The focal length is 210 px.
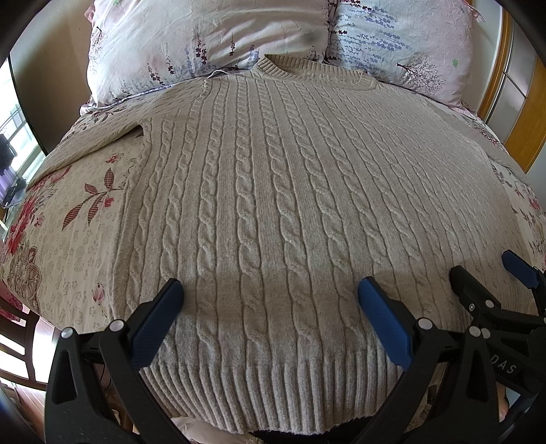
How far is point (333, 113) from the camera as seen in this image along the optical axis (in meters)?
0.221

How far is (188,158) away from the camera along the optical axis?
171 millimetres

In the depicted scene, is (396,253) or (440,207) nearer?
(396,253)

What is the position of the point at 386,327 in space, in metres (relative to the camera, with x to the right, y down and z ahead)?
(0.050, 0.045, 0.073)

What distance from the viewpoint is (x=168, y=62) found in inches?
10.46

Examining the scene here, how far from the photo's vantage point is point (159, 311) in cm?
7.9

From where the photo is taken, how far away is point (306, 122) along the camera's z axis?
202 millimetres

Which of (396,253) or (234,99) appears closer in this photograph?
(396,253)

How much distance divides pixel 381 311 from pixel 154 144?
0.778 ft

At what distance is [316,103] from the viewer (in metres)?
0.233

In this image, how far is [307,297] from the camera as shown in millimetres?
107

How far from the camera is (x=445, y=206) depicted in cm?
14.1

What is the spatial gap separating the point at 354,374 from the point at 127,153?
293mm

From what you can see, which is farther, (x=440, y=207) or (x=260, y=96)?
(x=260, y=96)

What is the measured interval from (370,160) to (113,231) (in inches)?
8.72

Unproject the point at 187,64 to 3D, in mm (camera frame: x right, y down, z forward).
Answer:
(-155, -293, 282)

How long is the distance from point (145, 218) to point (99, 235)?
55 millimetres

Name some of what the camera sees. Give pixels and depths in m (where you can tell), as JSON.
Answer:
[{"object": "bed", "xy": [78, 239]}, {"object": "sweater", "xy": [273, 191], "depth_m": 0.146}, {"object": "pillows", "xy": [212, 41]}]
